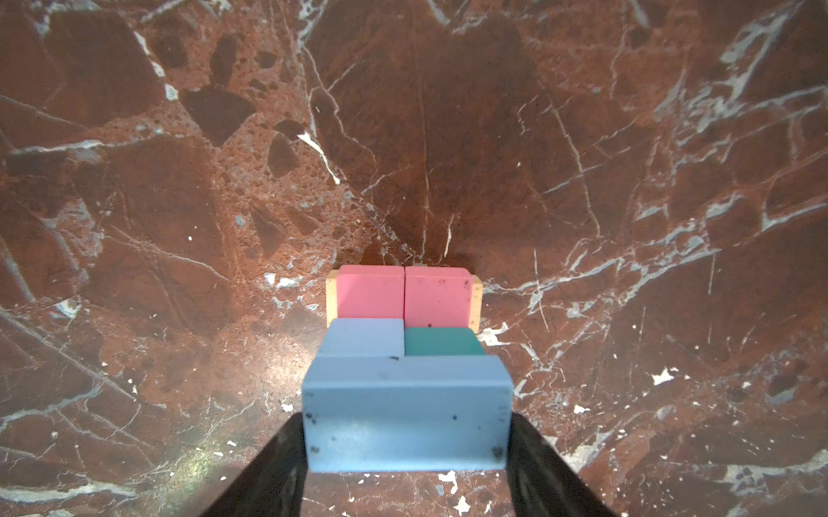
What's the range from the camera to the light blue block located at 412,413?
Answer:
8.4 cm
Determine the length of the light blue block located at 412,413.
Answer:
5.9 cm
